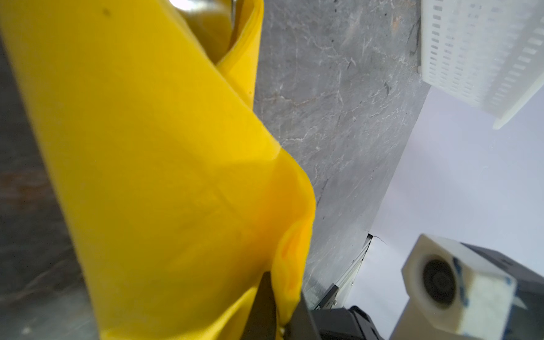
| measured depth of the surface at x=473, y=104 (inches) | 9.8 |
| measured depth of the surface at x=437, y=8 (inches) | 6.9 |
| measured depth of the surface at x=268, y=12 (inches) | 3.3 |
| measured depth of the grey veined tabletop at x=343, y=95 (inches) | 6.1 |
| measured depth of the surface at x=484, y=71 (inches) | 7.7 |
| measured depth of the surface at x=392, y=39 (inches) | 7.2 |
